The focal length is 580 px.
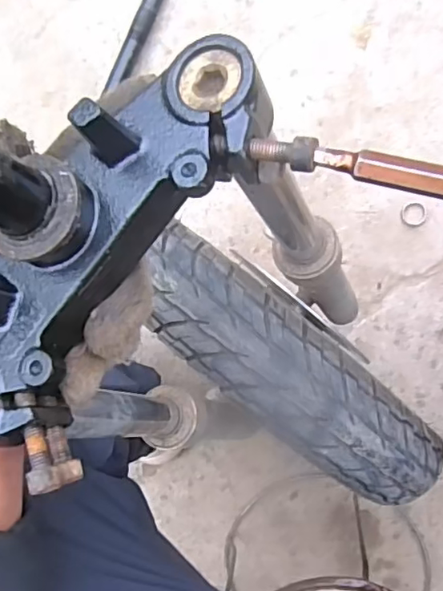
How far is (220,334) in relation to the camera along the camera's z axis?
386 millimetres

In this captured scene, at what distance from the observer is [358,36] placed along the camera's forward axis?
0.77 meters

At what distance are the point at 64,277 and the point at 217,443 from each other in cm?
60.2

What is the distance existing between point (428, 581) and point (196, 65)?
77.4 cm

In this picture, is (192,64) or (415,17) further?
(415,17)

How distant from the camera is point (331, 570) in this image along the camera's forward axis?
76.8 cm

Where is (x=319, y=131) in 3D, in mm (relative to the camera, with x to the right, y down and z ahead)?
(128, -214, 776)

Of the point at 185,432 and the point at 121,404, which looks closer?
the point at 121,404

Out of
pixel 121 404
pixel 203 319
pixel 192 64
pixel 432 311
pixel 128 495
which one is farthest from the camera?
pixel 432 311

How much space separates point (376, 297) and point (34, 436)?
0.61 m

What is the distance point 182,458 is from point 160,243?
46.0 cm

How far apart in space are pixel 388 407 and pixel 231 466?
421 millimetres

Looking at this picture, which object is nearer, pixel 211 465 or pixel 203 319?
pixel 203 319

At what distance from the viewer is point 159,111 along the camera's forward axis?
0.22 metres

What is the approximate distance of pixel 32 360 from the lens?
217 millimetres

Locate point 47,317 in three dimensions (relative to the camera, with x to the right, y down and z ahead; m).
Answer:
(-0.066, 0.009, 0.220)

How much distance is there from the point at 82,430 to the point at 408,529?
624 millimetres

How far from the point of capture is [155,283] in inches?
16.21

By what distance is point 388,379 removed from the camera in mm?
759

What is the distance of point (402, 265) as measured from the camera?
75.3 centimetres

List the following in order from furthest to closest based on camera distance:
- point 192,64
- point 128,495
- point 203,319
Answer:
point 128,495, point 203,319, point 192,64

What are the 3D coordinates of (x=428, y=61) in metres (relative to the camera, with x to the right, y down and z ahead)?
(0.263, -0.295, 0.758)

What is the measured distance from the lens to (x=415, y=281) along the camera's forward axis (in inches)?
29.60
